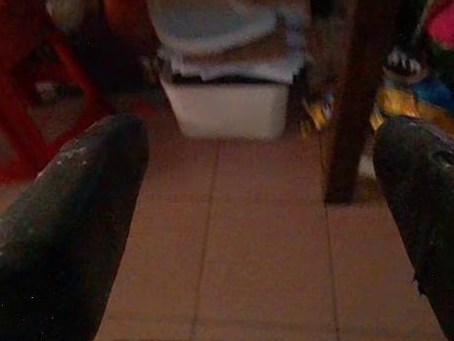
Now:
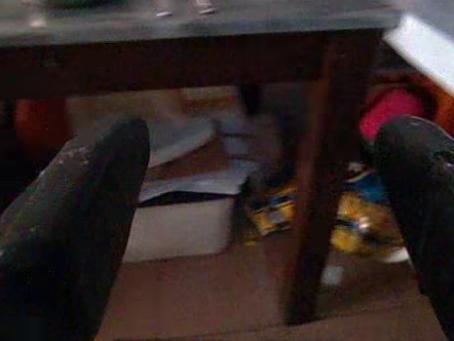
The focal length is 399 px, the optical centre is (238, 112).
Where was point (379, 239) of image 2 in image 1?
hidden
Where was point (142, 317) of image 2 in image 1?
[201, 179]
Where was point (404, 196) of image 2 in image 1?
on the gripper
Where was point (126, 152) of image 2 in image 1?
on the gripper
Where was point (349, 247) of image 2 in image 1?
hidden
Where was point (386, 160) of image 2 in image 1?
on the gripper
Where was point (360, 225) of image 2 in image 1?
hidden
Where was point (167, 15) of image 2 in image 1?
out of view
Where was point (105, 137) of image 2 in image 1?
on the gripper
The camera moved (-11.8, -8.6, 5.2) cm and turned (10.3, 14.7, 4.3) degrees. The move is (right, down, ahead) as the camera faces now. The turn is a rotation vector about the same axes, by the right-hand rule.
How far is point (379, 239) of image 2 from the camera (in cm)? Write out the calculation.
Same point in image 1: hidden, so can't triangulate
Depth ≈ 95.6 cm
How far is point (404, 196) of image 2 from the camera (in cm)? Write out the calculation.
Same point in image 1: it moves with the camera, so can't triangulate
Depth ≈ 8.5 cm
